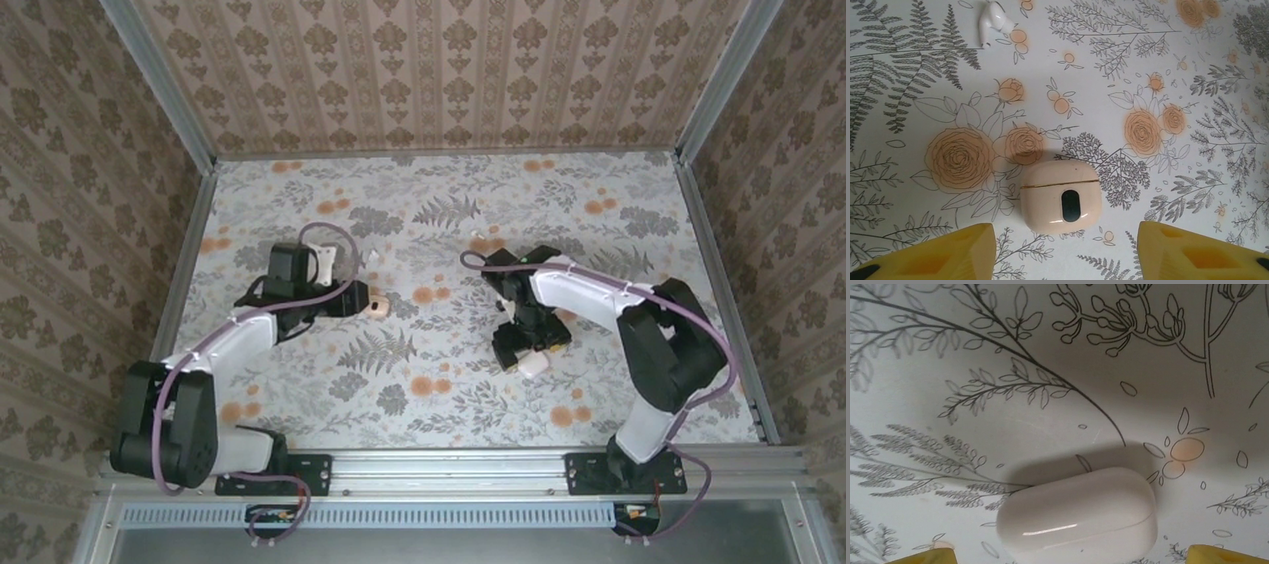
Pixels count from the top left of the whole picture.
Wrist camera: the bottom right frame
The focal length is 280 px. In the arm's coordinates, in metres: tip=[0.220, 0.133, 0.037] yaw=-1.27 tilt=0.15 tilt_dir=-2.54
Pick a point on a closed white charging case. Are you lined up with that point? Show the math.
Closed white charging case: pixel (1077, 521)
Where the gripper would land: (1070, 537)
Error right in the image ≈ 0.002 m
Error up in the image ≈ 0.007 m
Image right, in the arm's axes = (cos(yaw), sin(yaw)) = (cos(-1.27), sin(-1.27)) = (0.296, -0.955)
Image up, in the arm's axes = (-sin(yaw), cos(yaw)) = (0.955, 0.296)
Move = error right × image right + error up × image up = 0.002 × (0.296, -0.955) + 0.007 × (0.955, 0.296) = (0.007, 0.000) m
Goal = tip + move = (0.220, 0.133) + (0.007, 0.000) = (0.227, 0.133) m
Length of the move = √(0.007² + 0.000²) = 0.007 m
Lined up (within 0.02 m)? 0.007 < 0.02, so yes
